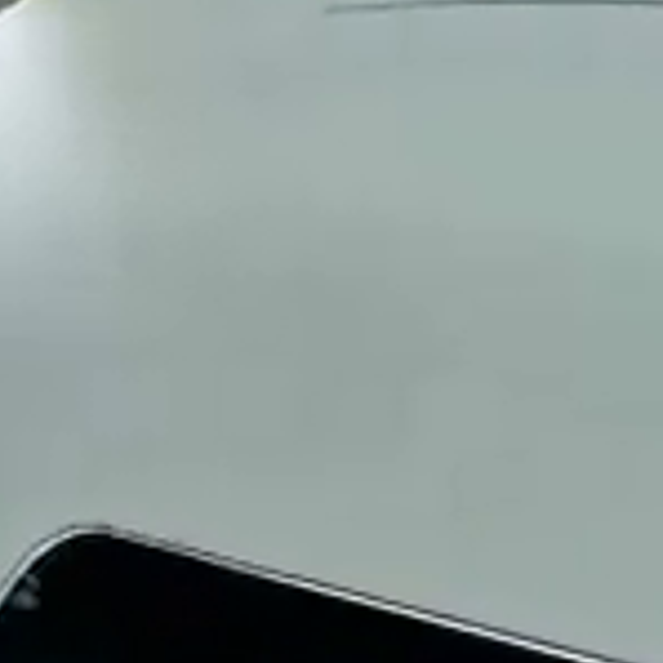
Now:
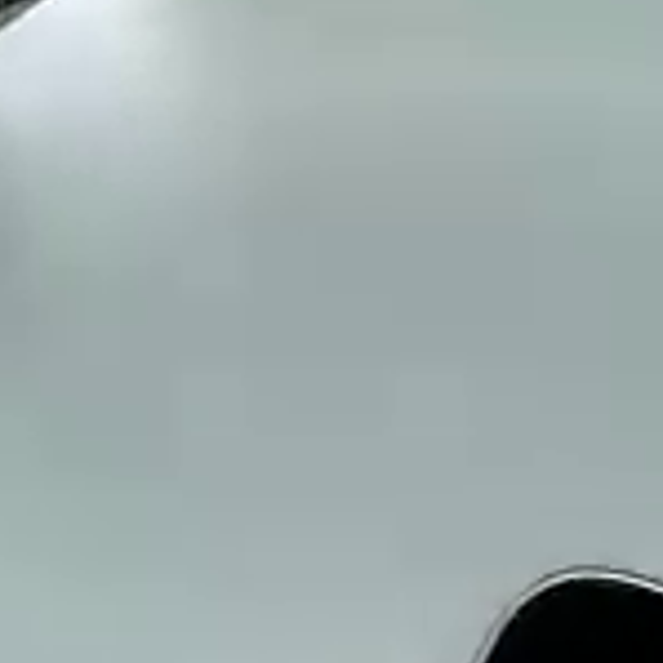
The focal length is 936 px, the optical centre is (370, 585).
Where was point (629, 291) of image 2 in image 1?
[201, 314]
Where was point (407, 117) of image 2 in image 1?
[98, 194]
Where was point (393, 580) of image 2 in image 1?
out of view
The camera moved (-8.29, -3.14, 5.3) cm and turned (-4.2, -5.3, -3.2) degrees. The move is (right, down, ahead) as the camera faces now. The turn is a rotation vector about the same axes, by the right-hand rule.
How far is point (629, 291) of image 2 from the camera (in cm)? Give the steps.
Same point in image 1: (201, 314)
Lens distortion: too large to triangulate
Depth by eye ≈ 21.1 cm
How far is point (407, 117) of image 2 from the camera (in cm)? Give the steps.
Same point in image 1: (98, 194)
Lens distortion: too large to triangulate
Depth by eye ≈ 29.4 cm
